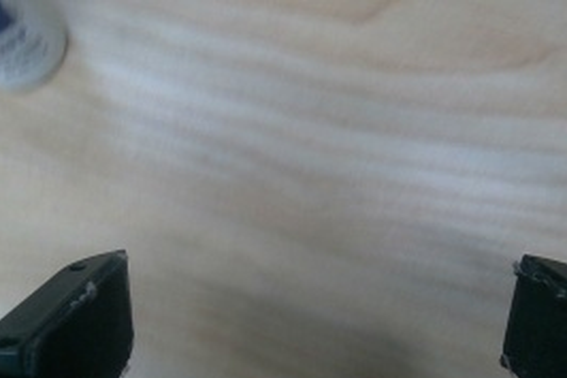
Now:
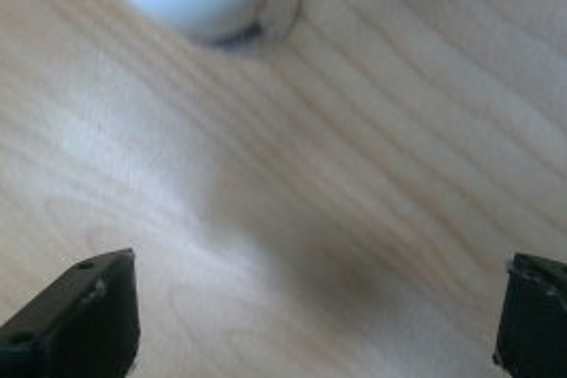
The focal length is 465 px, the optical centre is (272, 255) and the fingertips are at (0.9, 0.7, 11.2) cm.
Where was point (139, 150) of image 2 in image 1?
out of view
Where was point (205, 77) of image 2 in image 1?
[4, 112]
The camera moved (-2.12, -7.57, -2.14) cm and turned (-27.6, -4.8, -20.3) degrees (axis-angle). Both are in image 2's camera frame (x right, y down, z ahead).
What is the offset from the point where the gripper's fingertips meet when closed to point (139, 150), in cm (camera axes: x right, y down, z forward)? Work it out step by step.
Same point in image 1: out of view, so can't triangulate
Depth: about 12.9 cm
Right of the camera = (x - centre x) * depth / focal length = (139 - 272) * 12.9 / 465 = -3.7 cm
Down from the camera = (y - centre y) * depth / focal length = (150 - 255) * 12.9 / 465 = -2.9 cm
From the fingertips = (right, down, depth) - fingertips = (-3.7, -2.9, 12.9) - (0.9, 0.7, 11.2) = (-4.6, -3.6, 1.7) cm
Between the fingers? no
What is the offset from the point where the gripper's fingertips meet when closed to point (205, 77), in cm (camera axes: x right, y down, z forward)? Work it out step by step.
Same point in image 1: (4, 112)
Lens distortion: small
Corrected for the turn = (4, 112) rotated by (27.6, 4.8, 20.3) degrees = (95, -310)
Parallax in y = -310 - 77 = -387 px
Pixels from centre = -310 - 255 = -565 px
Depth = (focal length * move down - pixels from centre * move ahead) / parallax = (465 * (-7.57) - (-565) * (-2.14)) / (-387) = (-3520.05 - 1209.1) / (-387) = -4729.15 / (-387) = 12.2 cm
Right of the camera = (x - centre x) * depth / focal length = (205 - 272) * 12.2 / 465 = -1.8 cm
Down from the camera = (y - centre y) * depth / focal length = (77 - 255) * 12.2 / 465 = -4.7 cm
From the fingertips = (right, down, depth) - fingertips = (-1.8, -4.7, 12.2) - (0.9, 0.7, 11.2) = (-2.7, -5.4, 1.0) cm
Between the fingers? no
